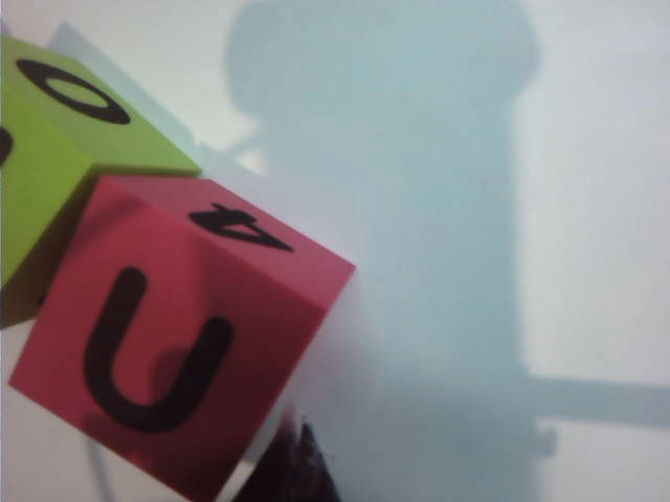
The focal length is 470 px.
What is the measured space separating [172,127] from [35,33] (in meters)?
0.052

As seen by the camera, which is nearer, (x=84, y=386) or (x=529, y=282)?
(x=84, y=386)

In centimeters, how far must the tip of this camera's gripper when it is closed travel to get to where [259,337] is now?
2.1

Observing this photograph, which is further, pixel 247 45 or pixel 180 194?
pixel 247 45

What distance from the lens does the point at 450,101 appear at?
13.1 centimetres

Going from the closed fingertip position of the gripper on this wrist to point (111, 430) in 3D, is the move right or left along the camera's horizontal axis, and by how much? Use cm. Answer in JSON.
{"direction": "left", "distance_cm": 4.0}

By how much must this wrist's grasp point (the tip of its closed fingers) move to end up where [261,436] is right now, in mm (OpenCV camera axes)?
(-16, 21, 54)

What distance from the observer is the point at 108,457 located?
0.520 ft

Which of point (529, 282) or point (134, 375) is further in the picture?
point (529, 282)

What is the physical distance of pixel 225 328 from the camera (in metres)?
0.096

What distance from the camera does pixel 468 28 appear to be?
12.8cm

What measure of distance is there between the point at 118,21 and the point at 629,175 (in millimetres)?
150

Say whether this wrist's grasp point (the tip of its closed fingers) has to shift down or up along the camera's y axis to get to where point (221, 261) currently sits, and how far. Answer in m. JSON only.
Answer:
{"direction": "up", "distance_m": 0.035}

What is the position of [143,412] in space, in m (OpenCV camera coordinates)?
(-0.041, 0.034, 0.100)

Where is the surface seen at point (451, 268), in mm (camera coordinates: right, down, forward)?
(32, 5, 136)

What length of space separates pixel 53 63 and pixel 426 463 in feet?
0.506

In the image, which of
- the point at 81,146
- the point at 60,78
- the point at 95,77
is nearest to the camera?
the point at 81,146

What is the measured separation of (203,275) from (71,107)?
0.054 metres

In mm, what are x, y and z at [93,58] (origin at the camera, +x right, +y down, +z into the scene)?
(-74, -57, 143)

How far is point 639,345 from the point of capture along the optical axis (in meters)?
0.131

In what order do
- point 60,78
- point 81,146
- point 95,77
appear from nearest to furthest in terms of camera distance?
point 81,146, point 60,78, point 95,77

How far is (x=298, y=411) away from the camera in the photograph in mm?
147

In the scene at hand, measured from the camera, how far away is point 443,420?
14.1 cm

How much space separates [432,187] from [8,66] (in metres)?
0.106

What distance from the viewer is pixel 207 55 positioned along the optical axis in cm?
13.8

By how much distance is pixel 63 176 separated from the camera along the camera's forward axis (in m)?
0.096
